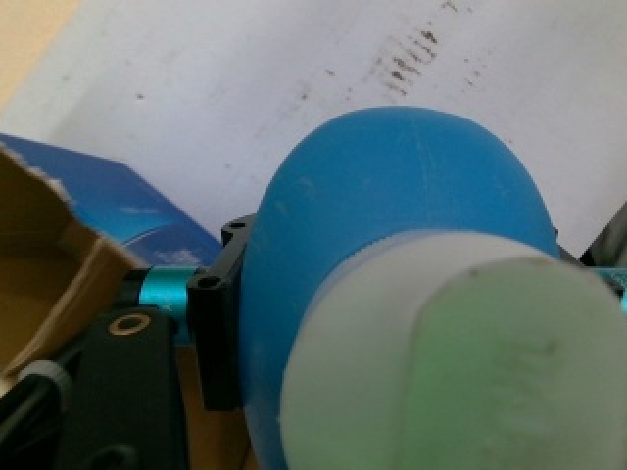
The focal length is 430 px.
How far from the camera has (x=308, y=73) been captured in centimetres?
38.7

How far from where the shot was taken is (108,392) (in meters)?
0.068

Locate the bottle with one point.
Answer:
(392, 196)

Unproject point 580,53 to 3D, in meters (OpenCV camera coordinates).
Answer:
(0.244, -0.166, 0.368)

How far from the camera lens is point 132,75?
1.309 ft

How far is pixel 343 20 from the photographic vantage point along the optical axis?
382 millimetres

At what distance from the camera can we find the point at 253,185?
39.8 cm

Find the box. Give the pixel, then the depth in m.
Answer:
[20, 265], 0.342 m

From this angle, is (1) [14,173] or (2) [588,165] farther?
(2) [588,165]

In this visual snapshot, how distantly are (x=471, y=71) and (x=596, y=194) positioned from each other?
0.540 feet

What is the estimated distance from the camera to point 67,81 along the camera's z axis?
404 millimetres

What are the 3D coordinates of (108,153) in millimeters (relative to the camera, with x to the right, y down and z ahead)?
(-187, -75, 405)

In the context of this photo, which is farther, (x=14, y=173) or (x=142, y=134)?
(x=142, y=134)

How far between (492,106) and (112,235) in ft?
1.073

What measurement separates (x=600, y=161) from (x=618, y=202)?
4.3 cm

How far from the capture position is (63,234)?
40.4 cm

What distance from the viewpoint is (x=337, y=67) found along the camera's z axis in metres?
0.385

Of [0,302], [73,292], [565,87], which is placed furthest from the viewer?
[565,87]

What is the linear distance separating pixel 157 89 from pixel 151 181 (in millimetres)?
84
